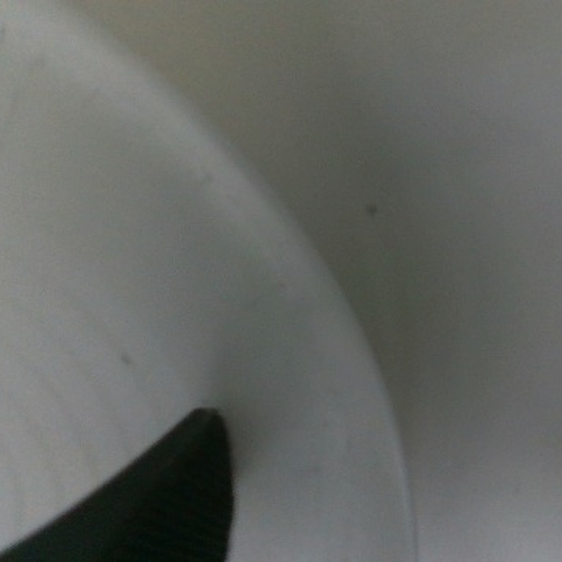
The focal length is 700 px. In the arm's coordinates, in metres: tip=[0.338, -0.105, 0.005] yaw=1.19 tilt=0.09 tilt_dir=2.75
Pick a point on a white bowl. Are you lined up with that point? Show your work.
White bowl: at (83, 344)
Where the gripper would land: (409, 452)
Gap right in the image ≈ -0.056 m
Gap up in the image ≈ 0.022 m
Image right, in the arm's axes = (cos(yaw), sin(yaw)) = (cos(1.19), sin(1.19)) = (0.372, 0.928)
Image up, in the arm's axes = (-sin(yaw), cos(yaw)) = (-0.928, 0.372)
Move = gap right × image right + gap up × image up = -0.056 × (0.372, 0.928) + 0.022 × (-0.928, 0.372) = (-0.041, -0.044) m
Goal = tip + move = (0.338, -0.105) + (-0.041, -0.044) = (0.297, -0.149) m
Length of the move = √((-0.041)² + (-0.044)²) = 0.060 m
Lined up (within 0.02 m)? 0.060 ≥ 0.02, so no
